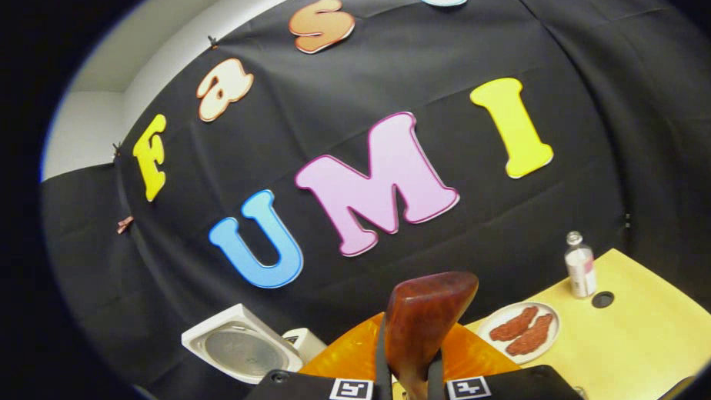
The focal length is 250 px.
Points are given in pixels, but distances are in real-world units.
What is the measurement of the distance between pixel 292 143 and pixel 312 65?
269mm

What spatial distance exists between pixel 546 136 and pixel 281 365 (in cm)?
95.6

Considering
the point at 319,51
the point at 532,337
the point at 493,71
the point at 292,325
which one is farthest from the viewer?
the point at 292,325

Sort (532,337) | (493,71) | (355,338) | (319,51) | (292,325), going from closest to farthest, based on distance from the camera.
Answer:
(355,338), (532,337), (493,71), (319,51), (292,325)

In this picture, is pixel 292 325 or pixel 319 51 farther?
pixel 292 325

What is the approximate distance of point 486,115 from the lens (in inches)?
22.05

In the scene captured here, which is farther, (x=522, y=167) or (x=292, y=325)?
(x=292, y=325)

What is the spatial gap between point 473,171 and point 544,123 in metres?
0.297

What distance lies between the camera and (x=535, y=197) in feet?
1.862

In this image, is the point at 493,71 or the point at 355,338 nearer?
the point at 355,338

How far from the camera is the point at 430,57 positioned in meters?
0.558

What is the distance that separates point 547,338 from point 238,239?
880 mm

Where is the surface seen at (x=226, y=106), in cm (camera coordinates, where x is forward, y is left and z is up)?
(66.3, 43.6, 33.6)

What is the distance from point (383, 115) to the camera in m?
0.602

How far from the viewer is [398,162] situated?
61.7 cm

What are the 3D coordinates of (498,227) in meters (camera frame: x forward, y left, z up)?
(0.597, -0.390, -0.086)

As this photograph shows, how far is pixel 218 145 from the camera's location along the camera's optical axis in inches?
26.95

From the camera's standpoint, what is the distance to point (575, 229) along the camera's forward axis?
0.546 meters

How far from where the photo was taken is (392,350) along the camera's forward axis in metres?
0.081

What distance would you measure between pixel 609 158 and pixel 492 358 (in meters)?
0.933

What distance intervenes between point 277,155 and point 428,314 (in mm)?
664

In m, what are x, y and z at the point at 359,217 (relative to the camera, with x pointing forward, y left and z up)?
(0.658, -0.011, -0.052)

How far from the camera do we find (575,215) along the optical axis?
543mm
